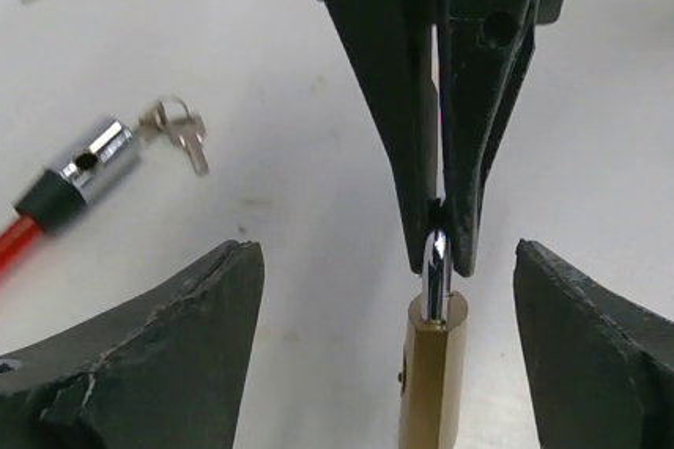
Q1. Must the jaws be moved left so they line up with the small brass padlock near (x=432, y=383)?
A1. no

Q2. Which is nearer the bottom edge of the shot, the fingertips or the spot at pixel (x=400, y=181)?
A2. the fingertips

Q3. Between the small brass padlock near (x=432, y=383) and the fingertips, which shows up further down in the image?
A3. the small brass padlock near (x=432, y=383)

